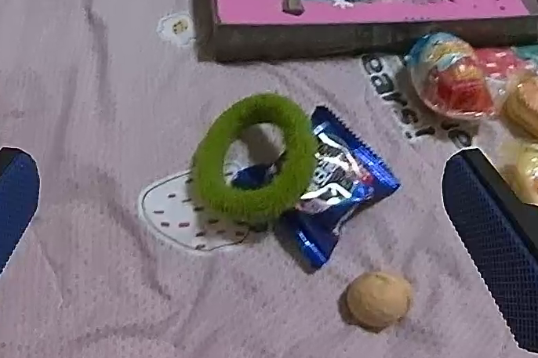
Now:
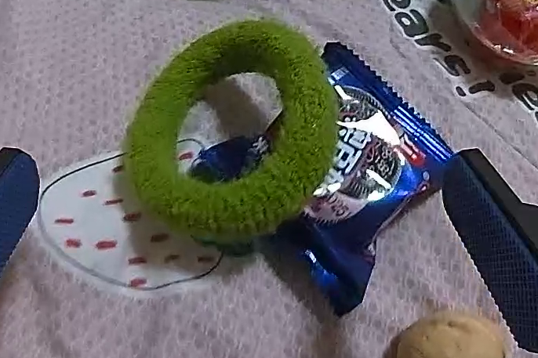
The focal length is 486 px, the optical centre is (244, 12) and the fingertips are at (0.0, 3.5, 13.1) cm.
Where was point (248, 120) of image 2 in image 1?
[266, 152]
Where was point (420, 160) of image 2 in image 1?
[369, 180]
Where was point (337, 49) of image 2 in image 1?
[322, 110]
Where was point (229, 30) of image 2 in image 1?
[255, 99]
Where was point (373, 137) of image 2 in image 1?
[339, 166]
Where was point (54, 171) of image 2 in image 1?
[150, 183]
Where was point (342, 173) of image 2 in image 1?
[318, 186]
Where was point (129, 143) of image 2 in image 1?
[195, 166]
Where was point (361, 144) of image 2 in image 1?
[332, 170]
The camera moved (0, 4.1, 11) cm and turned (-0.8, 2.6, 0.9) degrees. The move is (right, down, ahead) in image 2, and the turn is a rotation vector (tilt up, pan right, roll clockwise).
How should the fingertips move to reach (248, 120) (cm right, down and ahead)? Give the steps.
Match in image 1: (266, 152)
Lens distortion: too large to triangulate
Depth ≈ 18.1 cm
Right of the camera = (x - centre x) × depth / focal length = (248 - 244) × 18.1 / 486 = 0.1 cm
Down from the camera = (y - centre y) × depth / focal length = (120 - 12) × 18.1 / 486 = 4.0 cm
Offset = (right, down, depth) - fingertips = (0.1, 4.0, 18.1) - (0.0, 3.5, 13.1) = (0.1, 0.5, 5.0) cm
Is that point where the fingertips would close? no
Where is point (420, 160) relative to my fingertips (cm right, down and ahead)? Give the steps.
Match in image 1: (369, 180)
Lens distortion: large, but it mostly cancels out here
With the camera's turn undone = (369, 180) rotated by (0.8, -2.6, -0.9) degrees = (348, 169)
Parallax in x = 348 - 420 = -72 px
Pixels from centre = 348 - 244 = 104 px
Depth = (focal length × move right - pixels from centre × move ahead) / parallax = (486 × 0 - 104 × 11) / (-72) = (0 - 1144) / (-72) = -1144 / (-72) = 15.9 cm
Right of the camera ≈ 6.2 cm
Down from the camera ≈ 5.2 cm
Offset = (right, down, depth) - fingertips = (6.2, 5.2, 15.9) - (0.0, 3.5, 13.1) = (6.2, 1.7, 2.8) cm
Is that point where the fingertips would close? no
